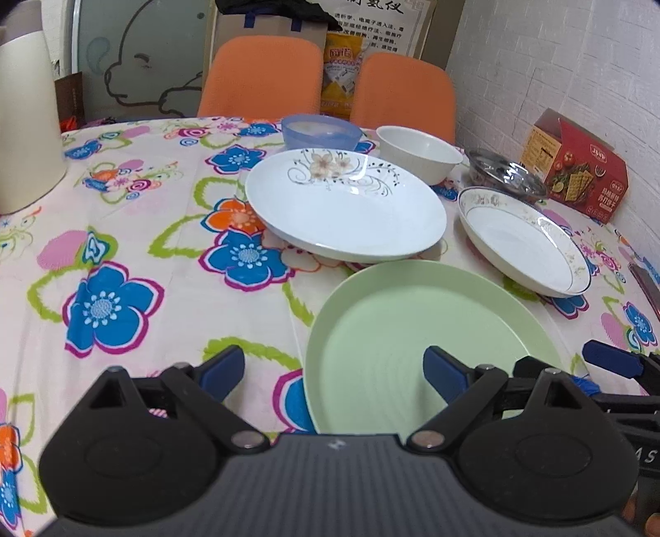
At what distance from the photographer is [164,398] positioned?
0.082m

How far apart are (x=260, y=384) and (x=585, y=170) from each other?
63.3 centimetres

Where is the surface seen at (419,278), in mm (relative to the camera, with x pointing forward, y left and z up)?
(223, -59, -3)

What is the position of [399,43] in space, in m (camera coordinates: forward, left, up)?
(1.077, -0.262, 1.042)

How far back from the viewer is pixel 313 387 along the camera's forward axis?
0.486ft

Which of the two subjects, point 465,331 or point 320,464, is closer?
point 320,464

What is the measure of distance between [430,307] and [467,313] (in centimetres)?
3.2

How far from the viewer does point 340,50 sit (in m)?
1.020

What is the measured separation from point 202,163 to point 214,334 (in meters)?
0.238

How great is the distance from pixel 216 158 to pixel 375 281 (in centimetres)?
25.6

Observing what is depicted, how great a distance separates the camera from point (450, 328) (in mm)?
207

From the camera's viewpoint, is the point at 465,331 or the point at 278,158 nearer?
the point at 465,331

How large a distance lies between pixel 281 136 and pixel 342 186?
0.544 feet

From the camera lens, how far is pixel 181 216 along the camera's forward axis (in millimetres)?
241

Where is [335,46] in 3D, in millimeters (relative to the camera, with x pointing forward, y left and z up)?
(1009, 22, 935)

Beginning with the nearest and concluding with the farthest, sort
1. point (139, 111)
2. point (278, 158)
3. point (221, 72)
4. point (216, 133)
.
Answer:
point (278, 158) → point (216, 133) → point (221, 72) → point (139, 111)

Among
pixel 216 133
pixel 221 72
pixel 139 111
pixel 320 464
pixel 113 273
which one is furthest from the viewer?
pixel 139 111

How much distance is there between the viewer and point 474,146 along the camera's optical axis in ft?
3.344

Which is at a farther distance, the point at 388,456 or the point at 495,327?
the point at 495,327

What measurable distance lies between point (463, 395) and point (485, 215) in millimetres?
300

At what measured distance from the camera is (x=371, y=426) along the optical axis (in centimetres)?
14.7

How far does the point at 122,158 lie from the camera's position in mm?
306

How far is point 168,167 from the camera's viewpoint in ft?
0.991
